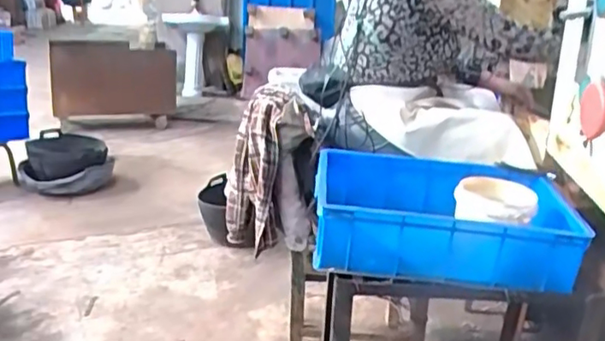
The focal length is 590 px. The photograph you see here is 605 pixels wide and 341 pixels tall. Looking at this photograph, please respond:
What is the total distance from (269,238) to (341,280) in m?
0.488

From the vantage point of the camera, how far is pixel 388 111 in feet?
5.227

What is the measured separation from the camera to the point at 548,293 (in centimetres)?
118.3

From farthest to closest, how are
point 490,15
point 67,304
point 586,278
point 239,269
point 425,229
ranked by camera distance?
point 239,269 → point 67,304 → point 586,278 → point 490,15 → point 425,229

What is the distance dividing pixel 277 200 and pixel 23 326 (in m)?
1.329

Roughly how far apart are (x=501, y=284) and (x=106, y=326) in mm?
1673

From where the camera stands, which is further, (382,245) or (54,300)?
(54,300)

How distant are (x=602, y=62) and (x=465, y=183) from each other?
84.9 cm

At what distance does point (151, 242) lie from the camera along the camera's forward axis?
112.86 inches

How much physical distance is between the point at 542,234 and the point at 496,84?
0.768 meters

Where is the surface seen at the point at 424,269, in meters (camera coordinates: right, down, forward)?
(0.241, 0.196, 1.184)

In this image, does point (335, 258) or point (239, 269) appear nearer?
point (335, 258)

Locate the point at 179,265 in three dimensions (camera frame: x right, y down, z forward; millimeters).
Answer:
(-571, 438, 2747)

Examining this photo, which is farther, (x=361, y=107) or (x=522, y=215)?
(x=361, y=107)

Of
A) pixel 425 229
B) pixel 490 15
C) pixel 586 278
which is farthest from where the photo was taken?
pixel 586 278

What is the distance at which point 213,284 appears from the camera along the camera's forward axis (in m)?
2.599

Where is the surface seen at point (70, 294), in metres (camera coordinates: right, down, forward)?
(-0.949, 0.506, 2.419)

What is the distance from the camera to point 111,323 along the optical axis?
7.685 feet

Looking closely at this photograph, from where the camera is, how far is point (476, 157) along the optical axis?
1.538m

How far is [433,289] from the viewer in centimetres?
122.2

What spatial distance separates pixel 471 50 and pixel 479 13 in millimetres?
159

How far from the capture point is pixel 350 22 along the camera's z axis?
5.118 feet

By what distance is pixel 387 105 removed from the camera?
5.210 feet
